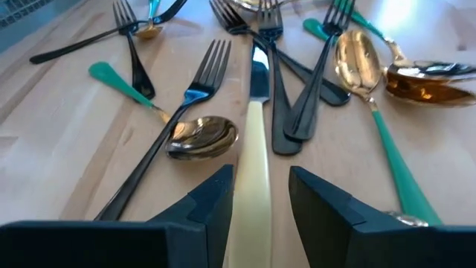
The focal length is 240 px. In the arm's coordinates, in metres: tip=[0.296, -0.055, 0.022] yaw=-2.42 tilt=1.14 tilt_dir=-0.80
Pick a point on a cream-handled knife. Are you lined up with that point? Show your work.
Cream-handled knife: at (253, 161)
Spot straight below the gripper: (264, 203)
Gap right in the picture ≈ -0.005 m
Gap up in the picture ≈ 0.027 m
Picture right, in the arm's axes = (cos(yaw), sin(yaw)) = (cos(-2.42), sin(-2.42)) = (-0.751, -0.661)
Picture up, in the arm's axes = (-sin(yaw), cos(yaw)) = (0.661, -0.751)
Move = gap right × picture right + gap up × picture up = -0.005 × (-0.751, -0.661) + 0.027 × (0.661, -0.751) = (0.022, -0.017) m
Target = tip + move = (0.296, -0.055) + (0.022, -0.017) = (0.318, -0.072) m
Distance to move = √(0.022² + (-0.017)²) = 0.028 m
Lined up (within 0.02 m)? 0.028 ≥ 0.02, so no
